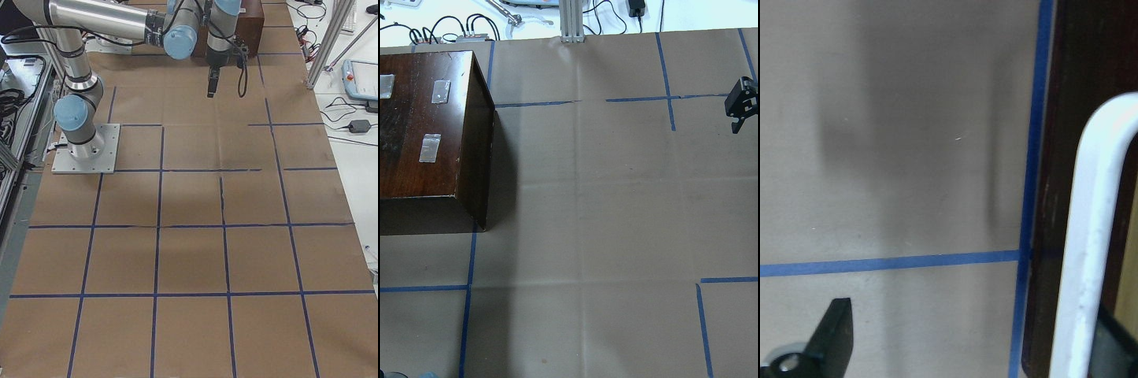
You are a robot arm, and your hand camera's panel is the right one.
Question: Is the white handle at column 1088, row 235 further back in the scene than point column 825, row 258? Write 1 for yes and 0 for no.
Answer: 0

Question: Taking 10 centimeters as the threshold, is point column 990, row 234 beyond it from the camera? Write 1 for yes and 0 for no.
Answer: 1

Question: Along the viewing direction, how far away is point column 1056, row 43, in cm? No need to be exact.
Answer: Approx. 26 centimeters.

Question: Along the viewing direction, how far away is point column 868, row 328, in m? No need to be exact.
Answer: Approx. 0.31 meters.

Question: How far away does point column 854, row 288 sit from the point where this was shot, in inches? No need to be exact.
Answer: Approx. 12 inches.

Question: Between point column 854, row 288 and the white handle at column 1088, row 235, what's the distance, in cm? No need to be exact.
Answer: Approx. 21 centimeters.

